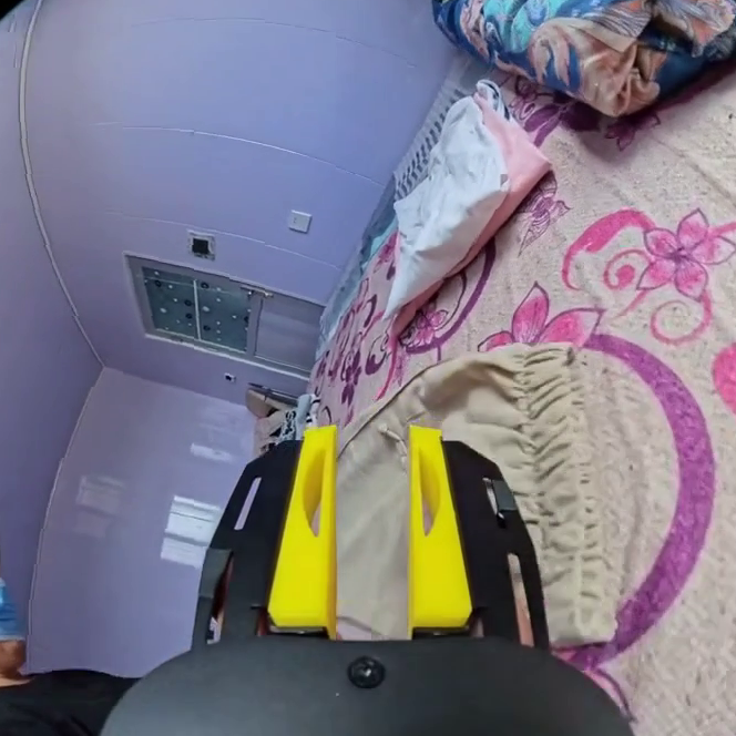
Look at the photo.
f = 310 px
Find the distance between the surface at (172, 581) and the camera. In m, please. ~1.810 m
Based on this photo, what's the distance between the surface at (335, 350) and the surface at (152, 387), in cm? ~248.1 cm
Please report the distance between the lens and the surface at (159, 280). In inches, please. ~65.7 in
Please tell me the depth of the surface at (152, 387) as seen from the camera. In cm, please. ~258.2 cm
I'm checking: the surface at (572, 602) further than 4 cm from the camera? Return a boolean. true
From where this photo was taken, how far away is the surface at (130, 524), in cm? ~190.5 cm
